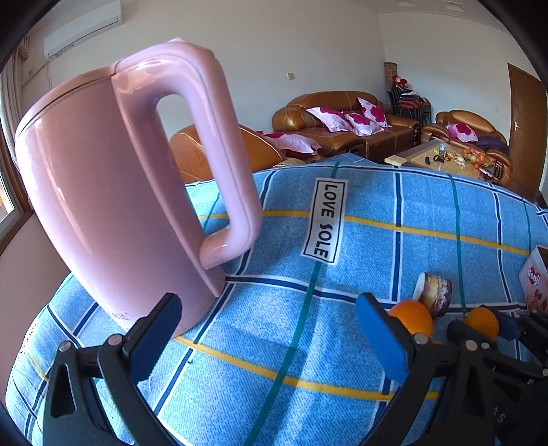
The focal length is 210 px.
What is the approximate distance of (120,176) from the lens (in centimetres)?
9.8

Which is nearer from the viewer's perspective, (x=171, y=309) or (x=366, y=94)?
(x=171, y=309)

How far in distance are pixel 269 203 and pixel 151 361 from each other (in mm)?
203

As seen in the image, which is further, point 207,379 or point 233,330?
point 233,330

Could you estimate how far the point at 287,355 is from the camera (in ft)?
0.45

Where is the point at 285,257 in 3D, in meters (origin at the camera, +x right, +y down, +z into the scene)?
(0.017, 0.022, 0.201)

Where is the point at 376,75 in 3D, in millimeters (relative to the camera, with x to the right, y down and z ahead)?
(1934, -2828, 2564)

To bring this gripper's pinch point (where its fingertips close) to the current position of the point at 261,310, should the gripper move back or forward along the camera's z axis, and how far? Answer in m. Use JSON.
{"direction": "forward", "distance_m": 0.040}

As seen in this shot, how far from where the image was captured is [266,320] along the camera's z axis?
16.3cm

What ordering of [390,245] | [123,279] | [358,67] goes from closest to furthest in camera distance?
[123,279] < [390,245] < [358,67]

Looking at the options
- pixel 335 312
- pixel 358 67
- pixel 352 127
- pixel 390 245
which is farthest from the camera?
pixel 358 67

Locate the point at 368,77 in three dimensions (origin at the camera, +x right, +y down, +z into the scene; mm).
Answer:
(1699, -2656, 2498)

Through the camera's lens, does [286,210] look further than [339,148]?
No

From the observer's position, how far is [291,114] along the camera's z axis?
6.390 feet

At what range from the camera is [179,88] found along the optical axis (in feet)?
0.29

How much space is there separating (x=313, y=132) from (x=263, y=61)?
1.05 m

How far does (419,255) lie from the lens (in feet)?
0.55

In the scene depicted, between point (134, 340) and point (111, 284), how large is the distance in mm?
81

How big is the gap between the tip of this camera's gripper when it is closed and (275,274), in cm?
6.2

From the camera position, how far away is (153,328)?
0.247 ft

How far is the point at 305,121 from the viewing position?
1916 millimetres

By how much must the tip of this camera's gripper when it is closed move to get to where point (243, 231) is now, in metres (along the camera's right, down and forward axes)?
(-0.017, -0.037, 0.015)

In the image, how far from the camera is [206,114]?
0.10 metres

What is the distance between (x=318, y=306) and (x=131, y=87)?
205 millimetres

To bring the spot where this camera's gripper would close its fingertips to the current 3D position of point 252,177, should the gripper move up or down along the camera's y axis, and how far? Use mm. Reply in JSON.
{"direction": "up", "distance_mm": 72}

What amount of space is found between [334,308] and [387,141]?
236.4 centimetres

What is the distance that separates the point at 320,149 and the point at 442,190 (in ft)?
5.12
